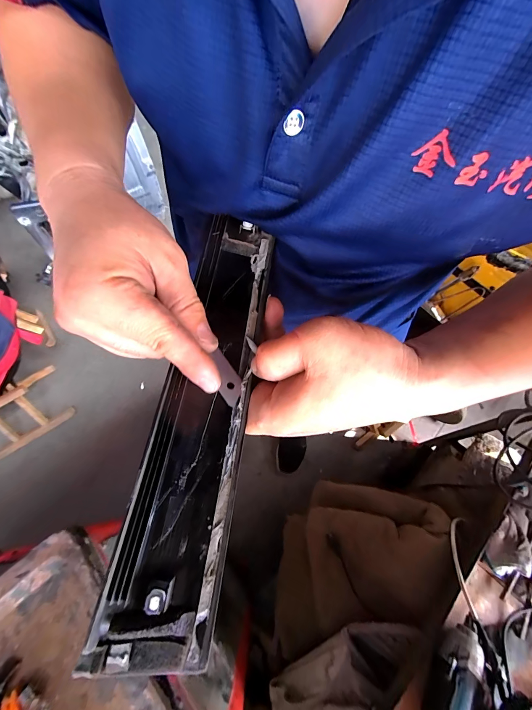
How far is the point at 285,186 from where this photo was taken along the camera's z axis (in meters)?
0.19

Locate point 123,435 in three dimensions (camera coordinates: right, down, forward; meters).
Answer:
(-0.580, 0.328, 1.208)

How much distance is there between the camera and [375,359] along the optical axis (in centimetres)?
16.8

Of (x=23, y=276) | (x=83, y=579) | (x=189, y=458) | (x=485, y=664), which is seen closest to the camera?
(x=189, y=458)

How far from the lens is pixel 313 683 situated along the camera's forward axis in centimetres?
60.7

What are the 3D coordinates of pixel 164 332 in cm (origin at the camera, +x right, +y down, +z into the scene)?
(-5.8, -1.3, 17.1)

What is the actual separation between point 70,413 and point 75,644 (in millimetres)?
1053

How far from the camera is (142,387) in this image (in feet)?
4.24

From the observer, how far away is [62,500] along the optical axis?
1035mm

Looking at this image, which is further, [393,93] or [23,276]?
[23,276]

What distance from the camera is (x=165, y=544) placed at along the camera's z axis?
16.8 centimetres

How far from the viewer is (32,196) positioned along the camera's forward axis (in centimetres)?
76.0

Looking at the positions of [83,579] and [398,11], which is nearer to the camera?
[398,11]

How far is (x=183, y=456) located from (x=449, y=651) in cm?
55.8

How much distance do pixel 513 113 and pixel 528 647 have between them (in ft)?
2.39

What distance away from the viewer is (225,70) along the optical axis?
0.15 meters

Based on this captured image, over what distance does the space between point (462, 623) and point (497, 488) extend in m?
0.24

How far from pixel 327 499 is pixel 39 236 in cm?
107.2

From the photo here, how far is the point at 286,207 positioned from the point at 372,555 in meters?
0.74

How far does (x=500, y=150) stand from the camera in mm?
131

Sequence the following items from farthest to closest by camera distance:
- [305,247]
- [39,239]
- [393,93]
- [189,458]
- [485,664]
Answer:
1. [39,239]
2. [485,664]
3. [305,247]
4. [189,458]
5. [393,93]

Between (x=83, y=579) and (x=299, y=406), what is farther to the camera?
(x=83, y=579)

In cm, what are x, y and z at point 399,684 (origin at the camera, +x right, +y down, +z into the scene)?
(20.7, 51.1, 46.0)
